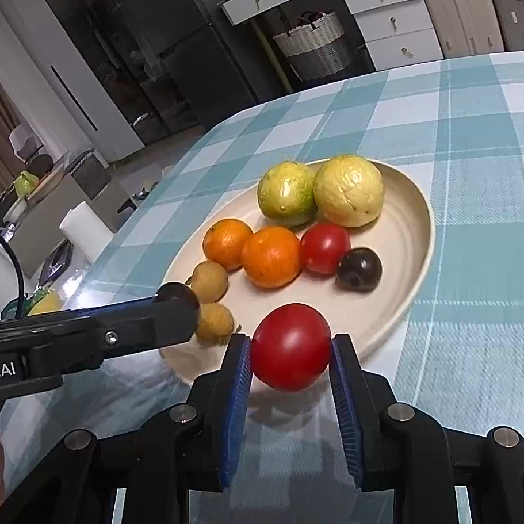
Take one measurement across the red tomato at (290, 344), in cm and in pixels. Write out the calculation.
Real size ≈ 3.1 cm
Edge pixels: (288, 392), (293, 303)
Apparent size = √((293 − 288)² + (392 − 303)²) = 89 px
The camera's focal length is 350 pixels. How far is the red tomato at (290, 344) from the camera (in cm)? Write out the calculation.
Depth = focal length × real size ÷ apparent size = 350 × 3.1 ÷ 89 = 12.2 cm
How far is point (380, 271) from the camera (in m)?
0.191
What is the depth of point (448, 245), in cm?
19.9
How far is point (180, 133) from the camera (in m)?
2.655
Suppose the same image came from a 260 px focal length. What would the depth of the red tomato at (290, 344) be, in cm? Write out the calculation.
Depth = focal length × real size ÷ apparent size = 260 × 3.1 ÷ 89 = 9.1 cm
